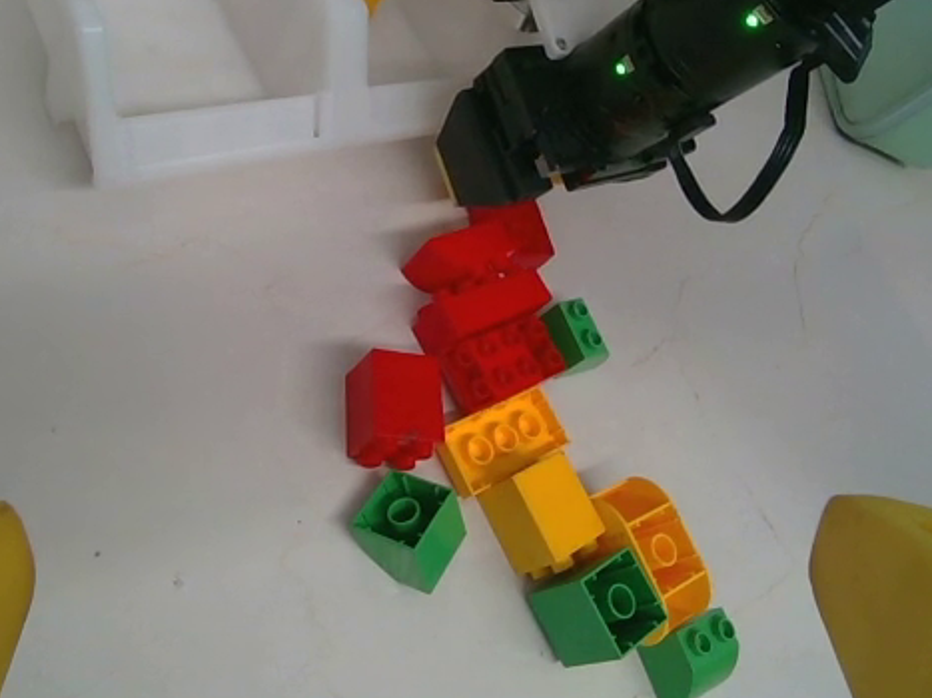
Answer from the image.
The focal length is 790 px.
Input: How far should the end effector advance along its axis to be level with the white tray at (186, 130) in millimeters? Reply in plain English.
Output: Roughly 250 mm ahead of the tips.
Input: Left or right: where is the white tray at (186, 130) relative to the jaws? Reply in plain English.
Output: Left, no doubt.
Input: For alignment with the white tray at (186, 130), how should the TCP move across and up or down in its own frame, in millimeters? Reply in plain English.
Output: Go 96 mm left and 27 mm down.
